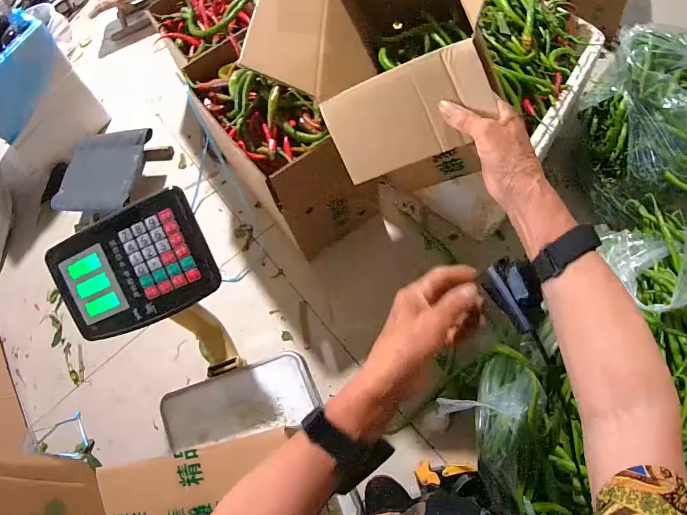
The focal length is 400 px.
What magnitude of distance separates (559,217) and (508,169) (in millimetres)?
62

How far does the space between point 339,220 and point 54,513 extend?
2.798 ft

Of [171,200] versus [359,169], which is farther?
[171,200]

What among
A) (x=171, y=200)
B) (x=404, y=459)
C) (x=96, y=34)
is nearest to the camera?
(x=171, y=200)

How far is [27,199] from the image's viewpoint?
36.64 inches

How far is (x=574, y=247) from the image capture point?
290 mm

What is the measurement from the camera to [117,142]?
2.758 feet

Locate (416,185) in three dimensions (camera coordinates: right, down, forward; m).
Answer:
(0.107, -0.104, 0.567)

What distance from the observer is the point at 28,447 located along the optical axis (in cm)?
70.5

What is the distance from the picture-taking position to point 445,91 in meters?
0.368

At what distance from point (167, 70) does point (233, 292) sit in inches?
34.52

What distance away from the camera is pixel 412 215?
82.5 centimetres

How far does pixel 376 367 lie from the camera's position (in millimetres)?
313

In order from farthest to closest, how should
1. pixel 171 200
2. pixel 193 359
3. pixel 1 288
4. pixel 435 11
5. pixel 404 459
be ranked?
1. pixel 1 288
2. pixel 193 359
3. pixel 404 459
4. pixel 435 11
5. pixel 171 200

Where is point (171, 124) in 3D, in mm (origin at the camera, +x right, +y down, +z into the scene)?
(-495, -385, 1037)

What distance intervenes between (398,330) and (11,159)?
1293 millimetres

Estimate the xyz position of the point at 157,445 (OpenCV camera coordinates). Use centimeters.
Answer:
(-39.0, 41.0, 72.1)

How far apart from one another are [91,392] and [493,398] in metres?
0.860

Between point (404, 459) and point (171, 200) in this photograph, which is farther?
point (404, 459)

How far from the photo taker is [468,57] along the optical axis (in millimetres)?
340

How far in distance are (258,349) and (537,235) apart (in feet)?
2.017

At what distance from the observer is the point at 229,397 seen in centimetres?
65.6

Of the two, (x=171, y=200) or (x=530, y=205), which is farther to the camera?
(x=171, y=200)
